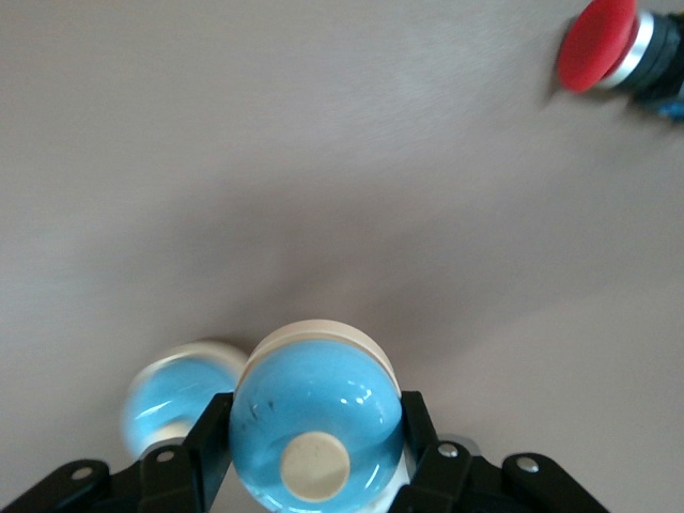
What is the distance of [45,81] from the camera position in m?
0.189

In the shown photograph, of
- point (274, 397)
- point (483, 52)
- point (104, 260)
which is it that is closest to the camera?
point (274, 397)

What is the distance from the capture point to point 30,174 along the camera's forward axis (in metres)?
0.199

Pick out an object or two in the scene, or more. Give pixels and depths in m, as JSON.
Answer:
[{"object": "blue bell", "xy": [321, 395], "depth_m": 0.121}, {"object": "red push button", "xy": [599, 44], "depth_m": 0.157}]

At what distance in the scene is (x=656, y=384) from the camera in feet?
0.727

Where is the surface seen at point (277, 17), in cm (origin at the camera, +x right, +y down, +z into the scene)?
(-3.0, -10.7, 18.2)

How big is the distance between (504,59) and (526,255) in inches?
3.65

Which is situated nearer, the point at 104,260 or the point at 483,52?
the point at 483,52

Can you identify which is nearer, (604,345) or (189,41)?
(189,41)

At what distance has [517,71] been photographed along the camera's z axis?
18.6 cm

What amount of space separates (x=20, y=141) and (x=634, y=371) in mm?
332

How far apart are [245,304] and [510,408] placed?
0.508ft

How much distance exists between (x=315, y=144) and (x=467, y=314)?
0.375 feet

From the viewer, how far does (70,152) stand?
0.644 feet

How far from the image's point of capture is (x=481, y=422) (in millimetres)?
228

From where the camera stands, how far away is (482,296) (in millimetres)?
211

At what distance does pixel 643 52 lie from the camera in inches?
6.14

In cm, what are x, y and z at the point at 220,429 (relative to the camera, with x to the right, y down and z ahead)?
(-4.0, 5.6, 13.4)
